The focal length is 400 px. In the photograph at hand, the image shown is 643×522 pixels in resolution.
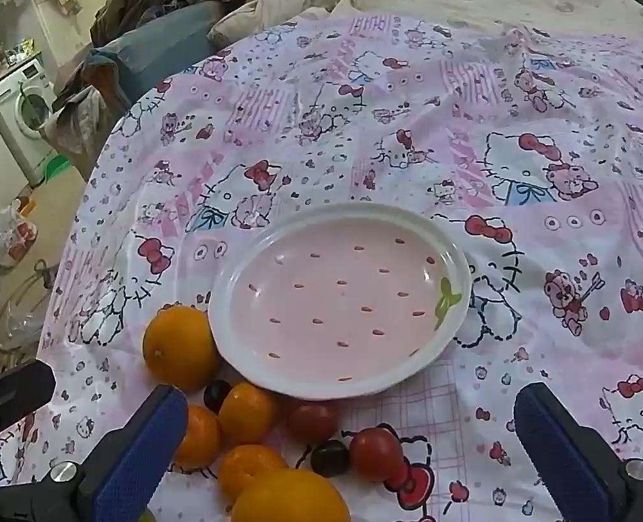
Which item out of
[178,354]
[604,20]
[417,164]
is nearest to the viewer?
[178,354]

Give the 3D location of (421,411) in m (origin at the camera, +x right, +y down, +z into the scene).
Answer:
(0.061, 0.094, 0.228)

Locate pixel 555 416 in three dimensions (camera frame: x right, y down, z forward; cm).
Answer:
(5.7, 3.8, 8.0)

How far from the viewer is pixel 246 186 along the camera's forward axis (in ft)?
1.46

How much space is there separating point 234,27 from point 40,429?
874 millimetres

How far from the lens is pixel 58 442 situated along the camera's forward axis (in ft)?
0.79

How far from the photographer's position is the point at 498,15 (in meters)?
0.82

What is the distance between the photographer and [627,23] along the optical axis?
643 millimetres

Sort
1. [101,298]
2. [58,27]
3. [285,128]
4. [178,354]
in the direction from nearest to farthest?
1. [178,354]
2. [101,298]
3. [285,128]
4. [58,27]

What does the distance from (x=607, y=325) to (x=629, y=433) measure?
93 millimetres

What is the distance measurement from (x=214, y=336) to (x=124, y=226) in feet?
0.74

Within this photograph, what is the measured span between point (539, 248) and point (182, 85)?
1.817 feet

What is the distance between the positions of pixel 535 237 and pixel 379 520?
247 millimetres

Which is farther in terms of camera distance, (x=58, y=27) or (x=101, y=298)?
(x=58, y=27)

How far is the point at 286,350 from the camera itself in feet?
0.94

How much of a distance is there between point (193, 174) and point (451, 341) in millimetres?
383

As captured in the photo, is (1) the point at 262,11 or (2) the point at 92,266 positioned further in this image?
(1) the point at 262,11

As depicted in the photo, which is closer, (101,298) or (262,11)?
(101,298)

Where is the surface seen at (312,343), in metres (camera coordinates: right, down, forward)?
(-0.007, 0.061, 0.291)

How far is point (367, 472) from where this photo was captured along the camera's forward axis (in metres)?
0.20

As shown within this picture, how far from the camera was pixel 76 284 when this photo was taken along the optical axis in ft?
1.39

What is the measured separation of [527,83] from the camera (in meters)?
0.44

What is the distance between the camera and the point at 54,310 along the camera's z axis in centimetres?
41.1
